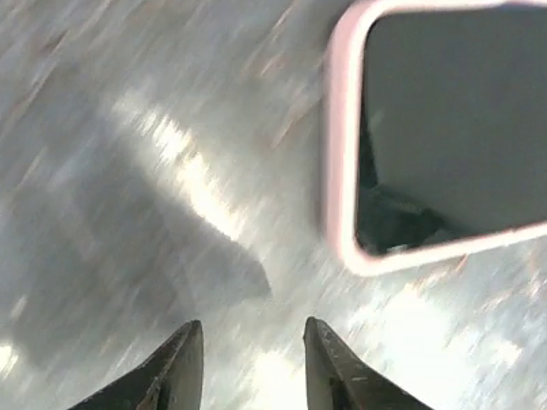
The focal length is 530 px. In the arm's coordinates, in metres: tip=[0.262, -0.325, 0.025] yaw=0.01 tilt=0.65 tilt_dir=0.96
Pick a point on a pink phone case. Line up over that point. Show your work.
Pink phone case: at (411, 0)
Going straight down, the gripper lands at: (235, 316)
Offset right in the picture ≈ 0.044 m
Offset up in the picture ≈ 0.087 m
Picture right, in the arm's axes = (cos(yaw), sin(yaw)) = (cos(0.01), sin(0.01)) = (1.000, 0.010)
Picture up, in the arm's axes = (-sin(yaw), cos(yaw)) = (-0.010, 1.000)
Move = offset right · picture right + offset up · picture up = 0.044 · (1.000, 0.010) + 0.087 · (-0.010, 1.000) = (0.043, 0.087) m
Target = tip + move = (0.262, -0.325) + (0.043, 0.087) = (0.305, -0.238) m
Distance to move = √(0.043² + 0.087²) = 0.097 m
Lined up before moving (within 0.02 m)? 0.097 ≥ 0.02, so no
